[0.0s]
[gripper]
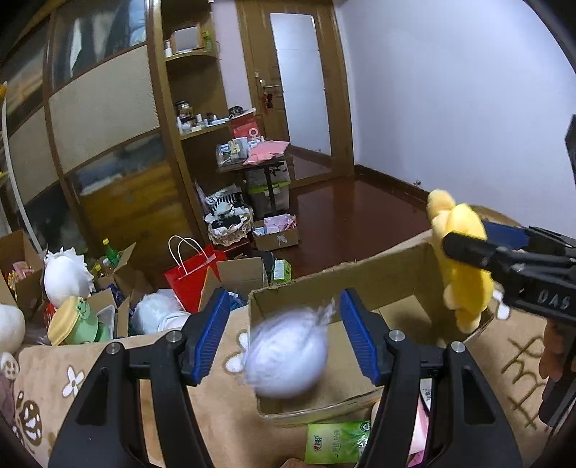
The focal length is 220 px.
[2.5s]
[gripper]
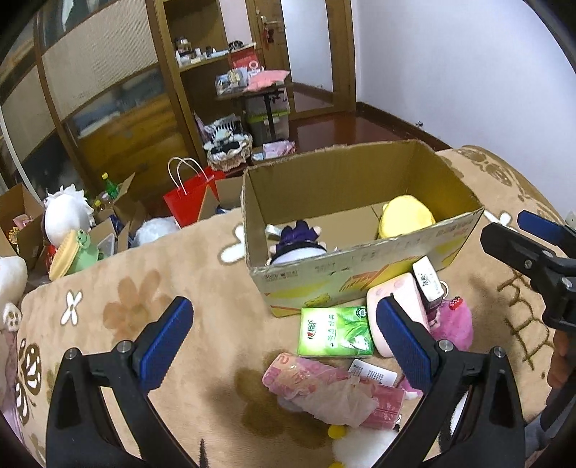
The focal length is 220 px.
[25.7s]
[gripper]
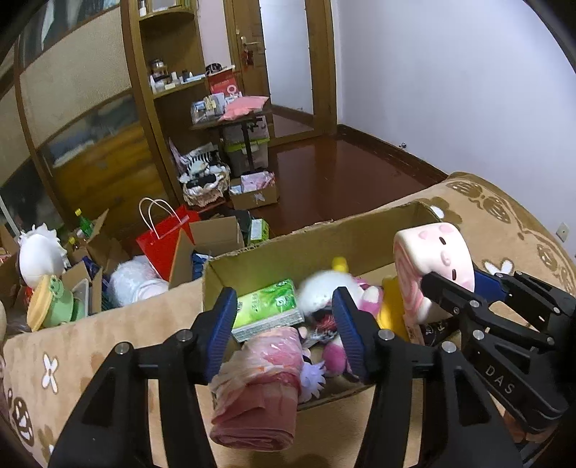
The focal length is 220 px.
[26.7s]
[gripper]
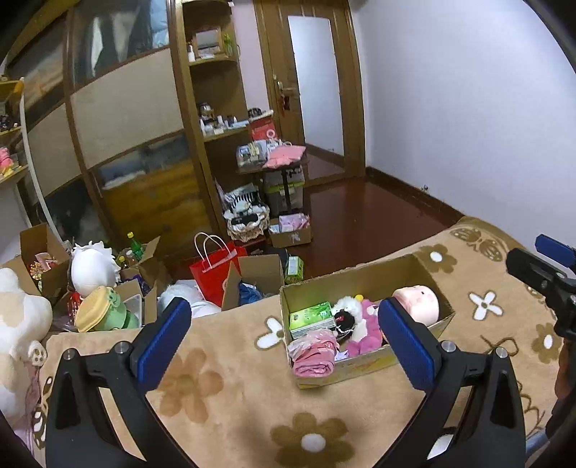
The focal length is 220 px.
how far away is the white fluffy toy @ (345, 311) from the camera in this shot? approx. 0.34 metres
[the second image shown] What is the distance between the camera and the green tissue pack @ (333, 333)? approx. 0.19 metres
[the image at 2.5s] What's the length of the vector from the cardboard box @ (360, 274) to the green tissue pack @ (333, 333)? approx. 0.06 metres
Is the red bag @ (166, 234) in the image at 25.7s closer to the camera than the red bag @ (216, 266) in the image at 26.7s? yep
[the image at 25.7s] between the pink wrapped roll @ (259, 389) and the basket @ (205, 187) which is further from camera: the basket
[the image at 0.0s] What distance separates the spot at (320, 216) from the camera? approx. 1.52 metres
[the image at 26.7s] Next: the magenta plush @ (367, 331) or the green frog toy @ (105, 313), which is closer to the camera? the magenta plush
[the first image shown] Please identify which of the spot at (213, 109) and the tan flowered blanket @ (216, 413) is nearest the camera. the tan flowered blanket @ (216, 413)
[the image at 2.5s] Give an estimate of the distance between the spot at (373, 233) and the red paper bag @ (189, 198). approx. 0.63 metres
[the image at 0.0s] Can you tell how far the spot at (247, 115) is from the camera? approx. 1.35 metres
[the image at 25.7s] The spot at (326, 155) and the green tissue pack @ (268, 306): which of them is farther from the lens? the spot at (326, 155)
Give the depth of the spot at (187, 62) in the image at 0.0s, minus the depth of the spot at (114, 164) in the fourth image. -0.15 metres
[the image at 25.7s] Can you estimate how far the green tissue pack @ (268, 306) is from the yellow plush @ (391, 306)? approx. 0.12 metres
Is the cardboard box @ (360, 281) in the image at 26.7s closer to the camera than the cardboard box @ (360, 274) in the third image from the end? nope
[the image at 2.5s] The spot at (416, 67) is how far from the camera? approx. 1.02 metres
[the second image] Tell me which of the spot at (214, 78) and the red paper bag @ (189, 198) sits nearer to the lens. the red paper bag @ (189, 198)
